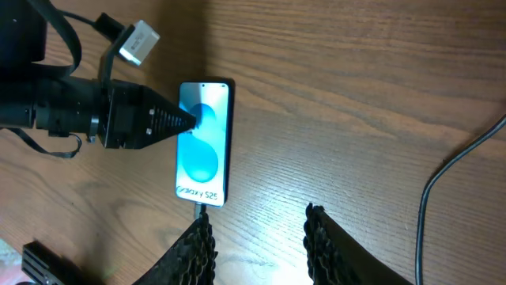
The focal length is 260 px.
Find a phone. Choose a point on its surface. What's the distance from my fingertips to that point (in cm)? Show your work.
Where the fingertips would meet: pixel (250, 235), depth ≈ 9.5 cm
Phone: pixel (206, 95), depth ≈ 32.3 cm
Ahead = object depth - fingertip depth = 32.3 - 9.5 = 22.8 cm
Right of the fingertips ≈ -5.5 cm
Down from the fingertips ≈ -9.3 cm
Straight-line distance = sqrt(ahead^2 + right^2 + down^2) = sqrt(22.8^2 + (-5.5)^2 + (-9.3)^2) = 25.2 cm
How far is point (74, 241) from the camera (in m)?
0.49
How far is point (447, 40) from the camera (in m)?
0.22
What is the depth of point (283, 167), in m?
0.29
